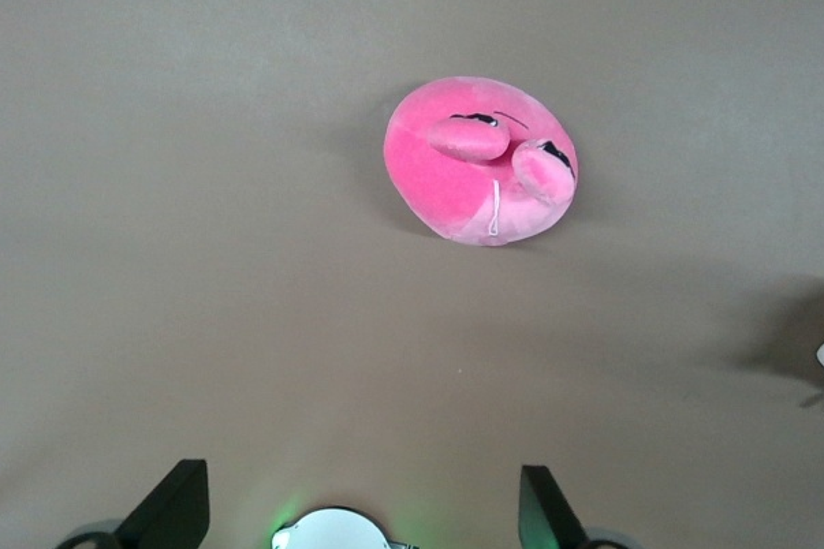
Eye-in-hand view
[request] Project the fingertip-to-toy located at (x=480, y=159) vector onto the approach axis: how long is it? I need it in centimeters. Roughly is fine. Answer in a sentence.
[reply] Looking down the gripper's axis, the fingertips are behind the toy located at (x=480, y=159) by 25 centimeters.
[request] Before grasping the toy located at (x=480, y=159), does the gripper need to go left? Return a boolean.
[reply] False
